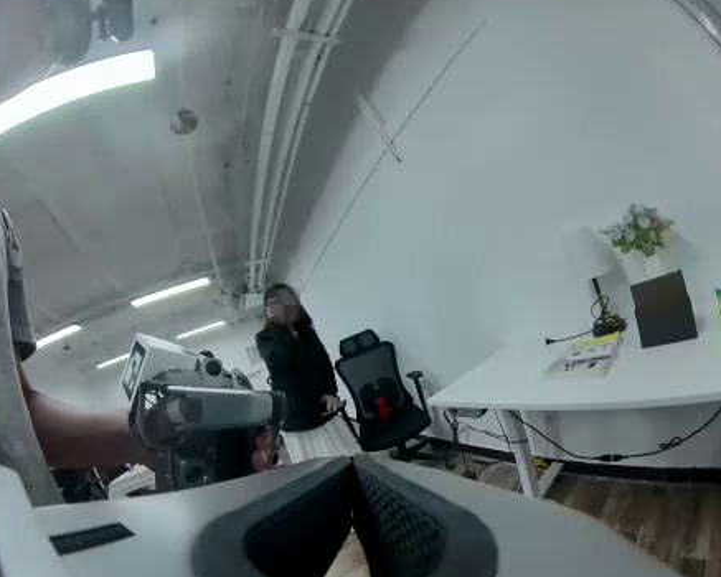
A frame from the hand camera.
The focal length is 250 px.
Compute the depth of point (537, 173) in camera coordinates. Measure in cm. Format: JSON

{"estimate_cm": 88.7}

